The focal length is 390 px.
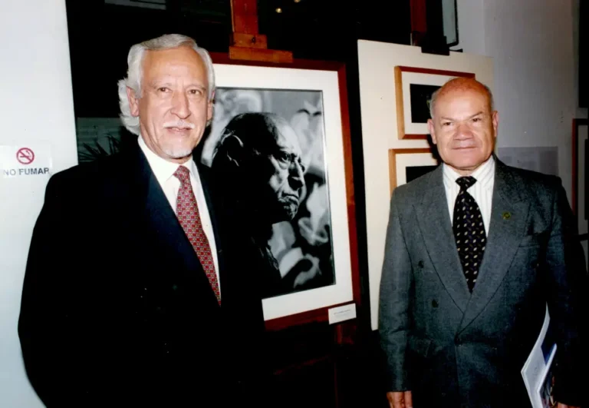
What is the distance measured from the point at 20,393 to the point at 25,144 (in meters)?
0.73

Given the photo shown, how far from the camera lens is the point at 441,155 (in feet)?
4.91

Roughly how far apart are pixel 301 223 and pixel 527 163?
168 cm

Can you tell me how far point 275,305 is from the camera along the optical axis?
1.46 meters

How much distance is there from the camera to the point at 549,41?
253cm

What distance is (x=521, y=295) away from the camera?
1331mm

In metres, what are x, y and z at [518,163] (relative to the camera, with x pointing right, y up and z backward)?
(1.35, 0.24, -2.34)

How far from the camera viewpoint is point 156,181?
1083mm

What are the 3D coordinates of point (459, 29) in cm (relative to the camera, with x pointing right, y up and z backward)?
(98, 104, -232)

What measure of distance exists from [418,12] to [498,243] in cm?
115

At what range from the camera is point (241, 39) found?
1394mm

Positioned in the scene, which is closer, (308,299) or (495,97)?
(308,299)

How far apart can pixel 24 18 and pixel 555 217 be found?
1832 mm

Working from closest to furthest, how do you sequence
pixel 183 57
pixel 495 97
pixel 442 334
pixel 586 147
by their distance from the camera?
pixel 183 57 < pixel 442 334 < pixel 495 97 < pixel 586 147

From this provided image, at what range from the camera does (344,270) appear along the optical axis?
1.61 m

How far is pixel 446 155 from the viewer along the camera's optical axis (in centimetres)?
147

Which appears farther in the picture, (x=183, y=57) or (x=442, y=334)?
(x=442, y=334)

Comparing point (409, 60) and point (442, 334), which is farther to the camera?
point (409, 60)

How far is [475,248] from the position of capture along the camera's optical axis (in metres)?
1.39

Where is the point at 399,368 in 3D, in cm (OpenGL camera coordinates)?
(39, -60, -143)

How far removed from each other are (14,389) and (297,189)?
1084 mm

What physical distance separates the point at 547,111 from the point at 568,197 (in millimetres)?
593

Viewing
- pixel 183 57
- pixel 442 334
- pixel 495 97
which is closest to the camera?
pixel 183 57
